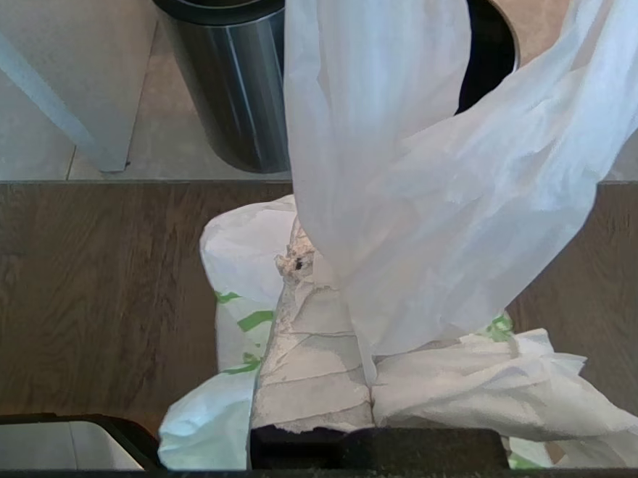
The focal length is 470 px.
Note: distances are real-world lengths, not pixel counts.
Operator: Measure the straight-line distance from pixel (593, 233) to pixel (80, 242). No need to be exact. Tell me briefly.
Robot: Just about 0.81 meters.
Operator: Measure the straight-line distance from pixel (123, 280) to pixel (560, 324). No need to be exact. Tell me briefly.
Robot: Just about 0.66 meters.
Operator: Measure the straight-line distance from pixel (160, 48) to pixel (59, 26). No need to be exact. Tell me briefly.
Robot: Just about 0.30 meters.
Operator: Depth of pixel (123, 280) from the viewer? No need to be exact. Tell me briefly.
Robot: Depth: 0.73 meters.
